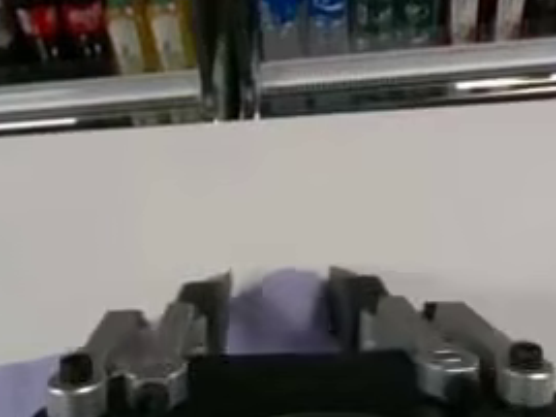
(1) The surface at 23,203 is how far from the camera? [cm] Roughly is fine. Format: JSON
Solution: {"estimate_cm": 29}
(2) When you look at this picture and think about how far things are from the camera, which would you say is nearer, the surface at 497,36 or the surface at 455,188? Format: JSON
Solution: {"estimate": "surface at 455,188"}
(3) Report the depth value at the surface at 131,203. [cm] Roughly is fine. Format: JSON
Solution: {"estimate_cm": 28}
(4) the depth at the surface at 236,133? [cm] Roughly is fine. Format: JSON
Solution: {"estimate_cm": 31}
